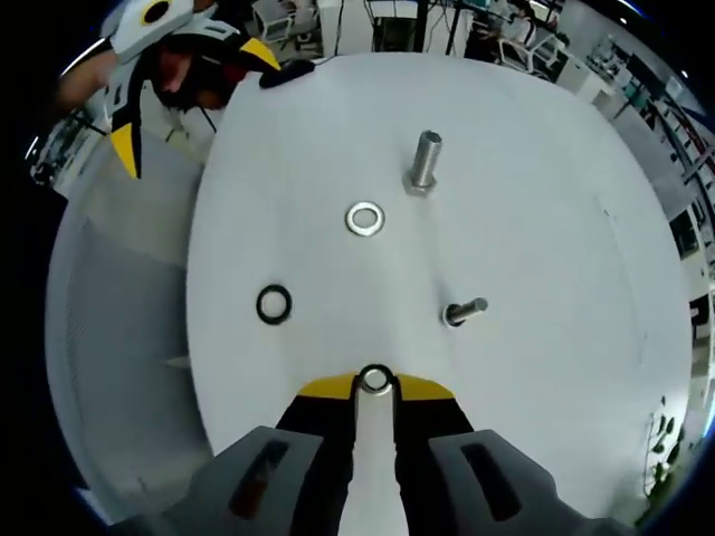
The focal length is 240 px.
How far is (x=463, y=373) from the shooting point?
0.169 meters

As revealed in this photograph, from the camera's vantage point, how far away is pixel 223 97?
65.9cm

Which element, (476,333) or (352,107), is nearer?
(476,333)

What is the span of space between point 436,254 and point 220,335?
20.7cm

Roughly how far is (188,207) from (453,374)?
34.8cm

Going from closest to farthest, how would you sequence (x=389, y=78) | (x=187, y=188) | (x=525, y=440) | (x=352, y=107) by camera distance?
(x=525, y=440), (x=187, y=188), (x=352, y=107), (x=389, y=78)

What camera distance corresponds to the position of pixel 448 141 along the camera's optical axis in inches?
9.72

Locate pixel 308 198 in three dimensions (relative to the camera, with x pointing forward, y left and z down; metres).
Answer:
(0.221, 0.056, -0.073)

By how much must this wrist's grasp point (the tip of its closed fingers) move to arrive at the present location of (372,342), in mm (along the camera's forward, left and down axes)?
(54, -1, -8)

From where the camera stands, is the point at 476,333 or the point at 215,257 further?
the point at 215,257

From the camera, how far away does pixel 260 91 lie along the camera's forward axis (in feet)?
1.007

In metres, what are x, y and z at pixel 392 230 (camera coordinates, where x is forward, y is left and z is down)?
(0.208, -0.024, -0.038)

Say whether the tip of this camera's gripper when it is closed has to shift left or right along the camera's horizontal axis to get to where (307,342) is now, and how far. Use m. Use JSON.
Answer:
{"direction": "left", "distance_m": 0.050}

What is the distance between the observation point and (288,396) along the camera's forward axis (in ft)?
0.543

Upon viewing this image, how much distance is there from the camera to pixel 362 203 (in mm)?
216

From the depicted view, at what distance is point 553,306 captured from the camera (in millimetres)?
183

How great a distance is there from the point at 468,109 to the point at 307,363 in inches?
15.42

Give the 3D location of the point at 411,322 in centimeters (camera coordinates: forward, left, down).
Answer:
(18.3, -3.6, 3.9)

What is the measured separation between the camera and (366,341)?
180 mm

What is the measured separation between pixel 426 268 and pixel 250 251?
0.161 meters

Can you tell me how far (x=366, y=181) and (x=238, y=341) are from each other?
19.4 cm

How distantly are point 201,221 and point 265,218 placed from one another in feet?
0.286

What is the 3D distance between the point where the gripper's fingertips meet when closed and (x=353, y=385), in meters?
0.037

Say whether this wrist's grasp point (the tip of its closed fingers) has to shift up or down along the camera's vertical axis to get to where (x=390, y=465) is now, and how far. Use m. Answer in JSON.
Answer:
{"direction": "down", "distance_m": 0.096}

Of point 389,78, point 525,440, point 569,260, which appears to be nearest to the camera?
point 525,440

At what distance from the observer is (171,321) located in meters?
0.183

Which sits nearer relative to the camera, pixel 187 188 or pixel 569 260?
pixel 569 260
